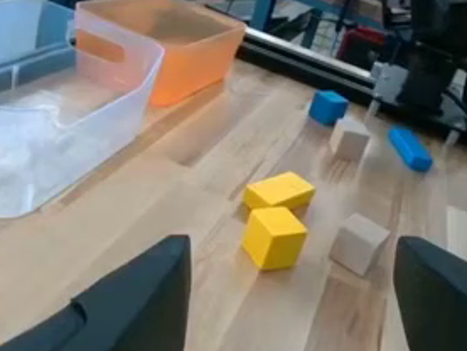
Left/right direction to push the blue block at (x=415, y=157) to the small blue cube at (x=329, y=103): left.
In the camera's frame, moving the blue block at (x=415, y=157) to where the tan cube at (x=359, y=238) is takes 10.1 cm left, 6.1 cm down and 20.6 cm back.
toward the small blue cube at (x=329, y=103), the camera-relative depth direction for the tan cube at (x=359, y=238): farther
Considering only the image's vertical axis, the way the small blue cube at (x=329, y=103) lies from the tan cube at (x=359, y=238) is up.
